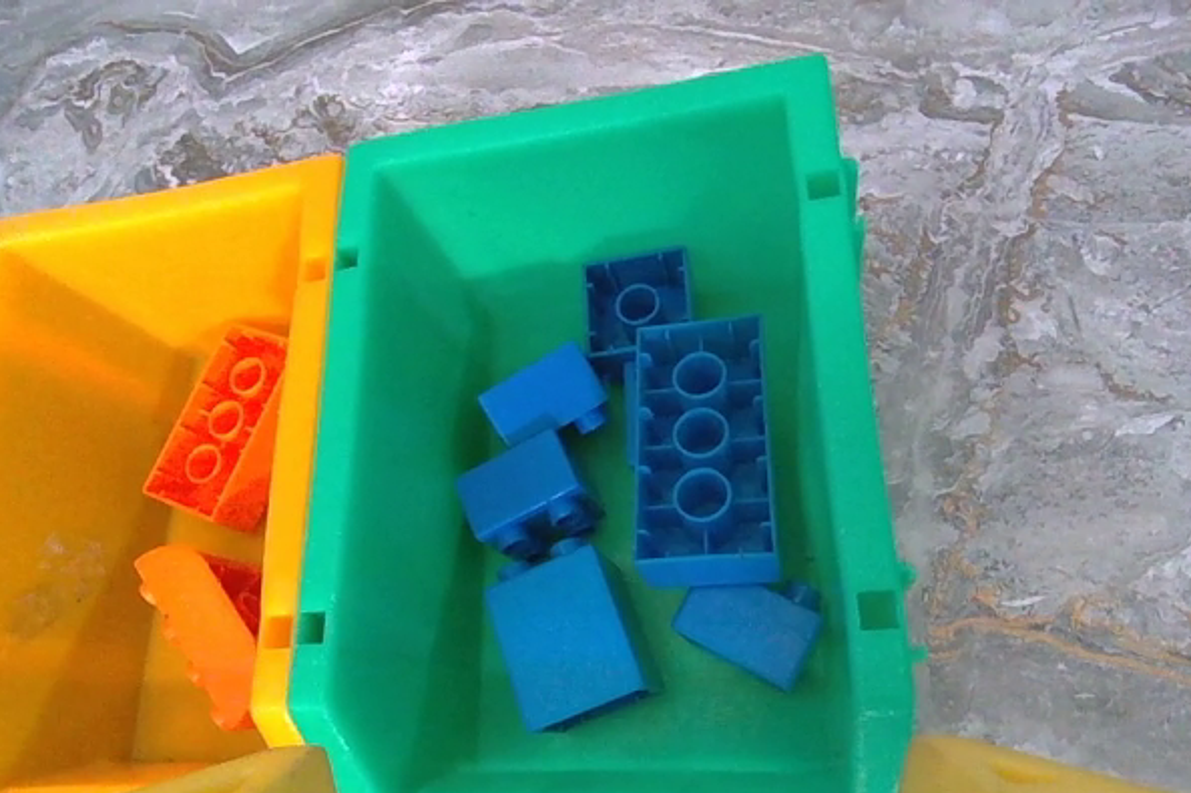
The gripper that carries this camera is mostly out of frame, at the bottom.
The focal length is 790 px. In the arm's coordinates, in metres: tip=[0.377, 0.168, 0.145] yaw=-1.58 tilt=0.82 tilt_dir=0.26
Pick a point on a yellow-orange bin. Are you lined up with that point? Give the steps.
Yellow-orange bin: pixel (85, 362)
Spot straight below the gripper: (735, 767)
Error right in the picture ≈ -0.193 m
Error up in the picture ≈ 0.122 m
Picture right, in the arm's axes = (cos(yaw), sin(yaw)) = (cos(-1.58), sin(-1.58)) = (-0.009, -1.000)
Picture up, in the arm's axes = (-sin(yaw), cos(yaw)) = (1.000, -0.009)
Move = error right * picture right + error up * picture up = -0.193 * (-0.009, -1.000) + 0.122 * (1.000, -0.009) = (0.124, 0.192) m
Target = tip + move = (0.377, 0.168) + (0.124, 0.192) = (0.501, 0.360) m
Distance to move = sqrt(0.124^2 + 0.192^2) = 0.229 m
Lined up (within 0.02 m)? 0.229 >= 0.02, so no
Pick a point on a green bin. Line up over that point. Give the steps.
Green bin: pixel (376, 402)
Spot straight below the gripper: (735, 767)
Error right in the picture ≈ -0.072 m
Error up in the picture ≈ 0.081 m
Picture right, in the arm's axes = (cos(yaw), sin(yaw)) = (cos(-1.58), sin(-1.58)) = (-0.009, -1.000)
Picture up, in the arm's axes = (-sin(yaw), cos(yaw)) = (1.000, -0.009)
Move = error right * picture right + error up * picture up = -0.072 * (-0.009, -1.000) + 0.081 * (1.000, -0.009) = (0.082, 0.071) m
Target = tip + move = (0.377, 0.168) + (0.082, 0.071) = (0.459, 0.239) m
Distance to move = sqrt(0.082^2 + 0.071^2) = 0.108 m
Lined up to begin with (within 0.02 m)? 0.108 >= 0.02, so no
